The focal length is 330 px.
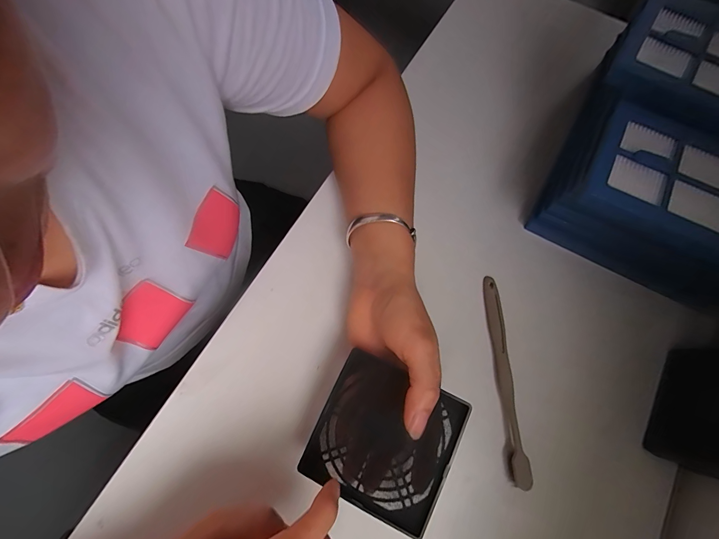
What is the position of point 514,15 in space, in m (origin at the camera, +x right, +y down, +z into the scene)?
(0.237, -0.389, 0.512)

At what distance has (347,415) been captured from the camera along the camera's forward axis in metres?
0.254

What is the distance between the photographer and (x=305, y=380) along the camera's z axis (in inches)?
11.81

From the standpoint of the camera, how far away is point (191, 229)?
0.873 ft

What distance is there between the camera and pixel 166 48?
0.174 meters

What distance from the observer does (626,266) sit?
31.3 centimetres

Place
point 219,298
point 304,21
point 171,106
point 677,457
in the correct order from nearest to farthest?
point 171,106 < point 304,21 < point 677,457 < point 219,298

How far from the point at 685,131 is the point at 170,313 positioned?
17.07 inches

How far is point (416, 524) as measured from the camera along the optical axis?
0.756 feet

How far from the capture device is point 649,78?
239 mm

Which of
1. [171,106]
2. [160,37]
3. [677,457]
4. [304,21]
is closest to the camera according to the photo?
[160,37]

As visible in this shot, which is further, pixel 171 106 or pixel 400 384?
pixel 400 384

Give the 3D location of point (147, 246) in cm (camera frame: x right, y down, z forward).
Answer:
(-15.7, -1.7, 24.8)

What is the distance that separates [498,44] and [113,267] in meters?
0.672

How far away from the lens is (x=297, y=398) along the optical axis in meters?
0.295

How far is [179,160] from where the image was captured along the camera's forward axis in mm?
225

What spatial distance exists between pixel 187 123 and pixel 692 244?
359 millimetres

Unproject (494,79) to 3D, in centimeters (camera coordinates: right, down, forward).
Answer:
(26.3, -37.1, 65.3)

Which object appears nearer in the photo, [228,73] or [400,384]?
[228,73]

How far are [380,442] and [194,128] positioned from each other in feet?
0.834

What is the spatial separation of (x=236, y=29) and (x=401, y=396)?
0.858ft

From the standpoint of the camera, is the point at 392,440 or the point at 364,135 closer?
the point at 392,440

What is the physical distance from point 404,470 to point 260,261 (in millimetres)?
383
